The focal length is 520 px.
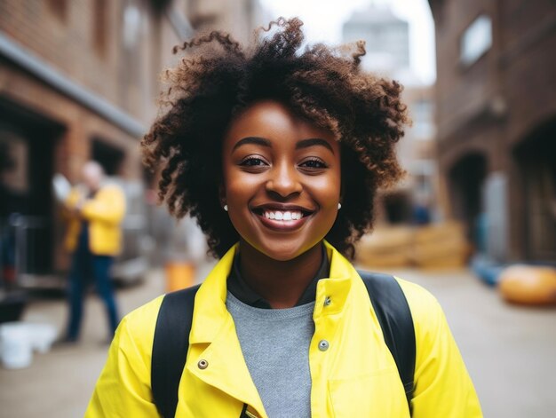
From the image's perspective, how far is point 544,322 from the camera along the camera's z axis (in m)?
6.50

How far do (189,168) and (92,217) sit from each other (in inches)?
150

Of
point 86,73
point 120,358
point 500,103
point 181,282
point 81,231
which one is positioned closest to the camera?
point 120,358

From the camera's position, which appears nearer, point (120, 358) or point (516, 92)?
point (120, 358)

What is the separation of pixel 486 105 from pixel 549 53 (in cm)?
265

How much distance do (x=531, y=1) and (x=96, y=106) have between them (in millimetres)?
8551

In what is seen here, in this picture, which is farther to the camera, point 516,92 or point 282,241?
point 516,92

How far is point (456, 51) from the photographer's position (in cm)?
1481

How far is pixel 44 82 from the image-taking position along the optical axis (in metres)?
7.44

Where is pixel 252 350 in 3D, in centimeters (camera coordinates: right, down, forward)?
(-7, 38, 140)

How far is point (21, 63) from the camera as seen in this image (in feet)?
21.7

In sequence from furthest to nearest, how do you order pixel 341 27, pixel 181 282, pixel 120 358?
pixel 341 27, pixel 181 282, pixel 120 358

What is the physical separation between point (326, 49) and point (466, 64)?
13819mm

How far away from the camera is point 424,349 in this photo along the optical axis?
1381 mm

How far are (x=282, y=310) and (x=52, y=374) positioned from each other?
3.72 metres

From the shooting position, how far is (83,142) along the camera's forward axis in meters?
8.91

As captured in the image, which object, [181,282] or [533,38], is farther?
[533,38]

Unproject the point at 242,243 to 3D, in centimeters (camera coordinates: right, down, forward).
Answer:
(-11, 11, 165)

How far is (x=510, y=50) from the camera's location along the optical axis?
1108 cm

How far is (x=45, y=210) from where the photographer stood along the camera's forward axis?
27.9ft

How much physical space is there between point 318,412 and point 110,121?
979 cm

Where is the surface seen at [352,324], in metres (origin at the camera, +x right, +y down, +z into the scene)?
(0.20, 0.31, 1.38)

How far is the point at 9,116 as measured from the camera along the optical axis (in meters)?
7.42
